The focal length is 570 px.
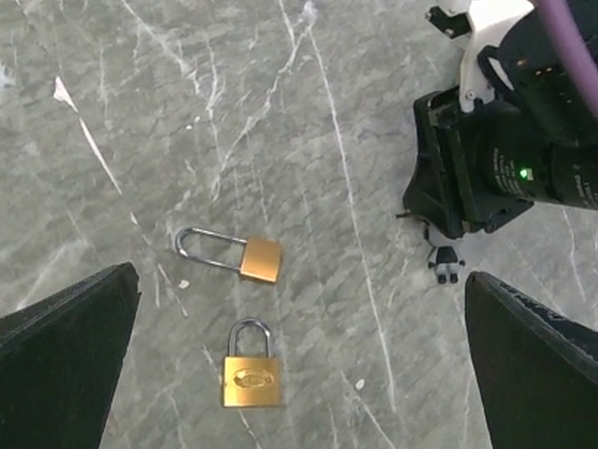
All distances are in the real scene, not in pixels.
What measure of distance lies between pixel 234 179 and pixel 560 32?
0.267 meters

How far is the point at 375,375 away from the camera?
1.363 ft

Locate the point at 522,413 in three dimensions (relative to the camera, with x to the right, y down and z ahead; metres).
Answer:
(0.041, 0.035, 0.105)

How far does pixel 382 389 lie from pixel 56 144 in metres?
0.286

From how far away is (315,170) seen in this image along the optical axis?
0.460 meters

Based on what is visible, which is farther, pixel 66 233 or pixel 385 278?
pixel 385 278

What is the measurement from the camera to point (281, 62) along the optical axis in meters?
0.488

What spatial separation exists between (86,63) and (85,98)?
30 millimetres

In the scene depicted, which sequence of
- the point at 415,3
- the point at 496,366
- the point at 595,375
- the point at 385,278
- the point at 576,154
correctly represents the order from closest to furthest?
the point at 595,375 → the point at 496,366 → the point at 576,154 → the point at 385,278 → the point at 415,3

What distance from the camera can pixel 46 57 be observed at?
41.5 cm

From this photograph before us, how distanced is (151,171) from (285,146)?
10.9 cm

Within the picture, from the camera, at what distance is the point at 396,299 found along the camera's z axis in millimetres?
444

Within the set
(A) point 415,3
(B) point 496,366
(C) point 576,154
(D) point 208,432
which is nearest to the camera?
(B) point 496,366

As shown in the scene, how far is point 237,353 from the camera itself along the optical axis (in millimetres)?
386

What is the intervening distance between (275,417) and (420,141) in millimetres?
210

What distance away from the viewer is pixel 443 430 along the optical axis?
1.373 feet

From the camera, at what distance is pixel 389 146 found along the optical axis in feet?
1.627

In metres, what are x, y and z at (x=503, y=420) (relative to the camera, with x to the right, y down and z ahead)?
(0.042, 0.040, 0.115)

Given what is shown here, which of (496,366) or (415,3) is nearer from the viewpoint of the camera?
(496,366)

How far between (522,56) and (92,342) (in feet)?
0.721

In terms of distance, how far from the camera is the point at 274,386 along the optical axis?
0.376 meters

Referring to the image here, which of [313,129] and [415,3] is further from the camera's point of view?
[415,3]

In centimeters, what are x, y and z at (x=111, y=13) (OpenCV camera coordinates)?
(-14.6, -16.4, 44.6)
